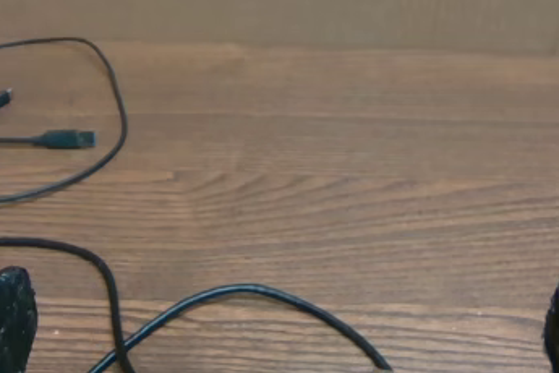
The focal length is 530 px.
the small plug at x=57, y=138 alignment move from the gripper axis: left 19.7 centimetres, down 13.5 centimetres
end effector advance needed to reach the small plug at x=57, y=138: 30.6 centimetres
